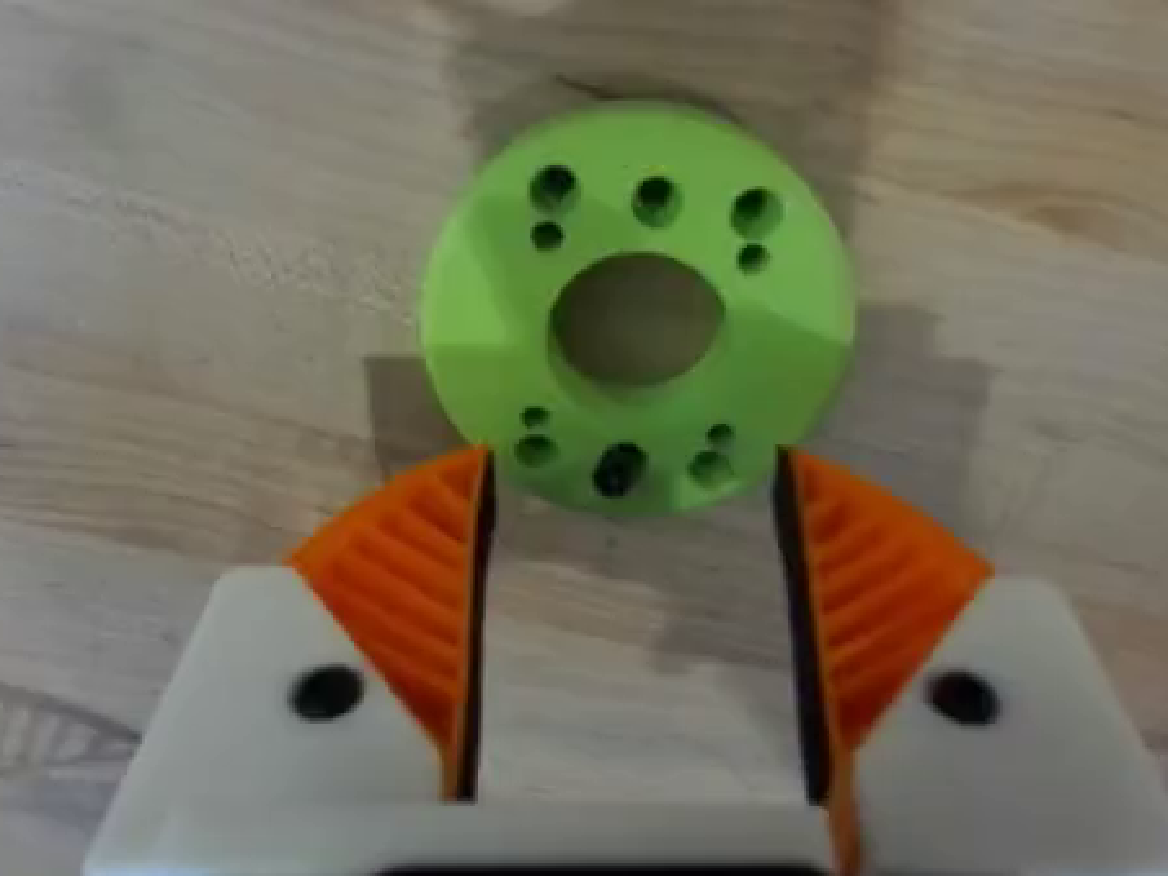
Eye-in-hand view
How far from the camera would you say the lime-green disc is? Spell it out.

Eighteen centimetres.

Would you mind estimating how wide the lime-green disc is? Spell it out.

Nine centimetres.

